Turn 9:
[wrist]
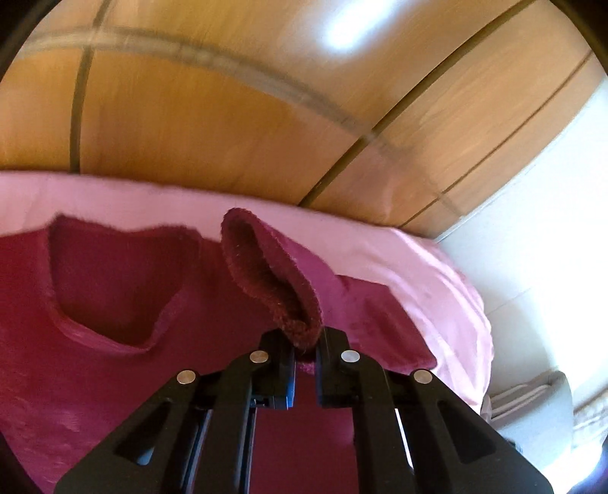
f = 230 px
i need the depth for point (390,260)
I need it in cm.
Depth: 47.0 cm.
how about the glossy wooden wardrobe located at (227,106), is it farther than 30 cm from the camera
no
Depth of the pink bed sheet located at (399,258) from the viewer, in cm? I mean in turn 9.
Somewhere near 50.1 cm.
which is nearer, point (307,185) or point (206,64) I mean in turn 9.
Point (206,64) is nearer the lens.
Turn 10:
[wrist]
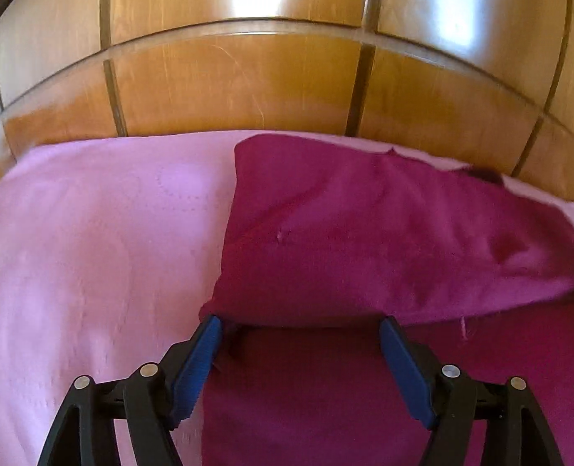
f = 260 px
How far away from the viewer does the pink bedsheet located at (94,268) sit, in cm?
15.2 cm.
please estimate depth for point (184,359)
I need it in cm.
About 7.7 cm from the camera.
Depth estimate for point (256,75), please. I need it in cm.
Looks like 29.9 cm.
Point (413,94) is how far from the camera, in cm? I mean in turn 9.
Somewhere near 25.7 cm.
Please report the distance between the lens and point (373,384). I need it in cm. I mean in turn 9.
Looks like 6.3 cm.
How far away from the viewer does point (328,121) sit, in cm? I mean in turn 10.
35.2 cm.
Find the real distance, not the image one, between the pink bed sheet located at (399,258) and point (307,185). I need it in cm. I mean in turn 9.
27.9 cm or so.
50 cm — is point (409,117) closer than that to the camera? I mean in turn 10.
yes
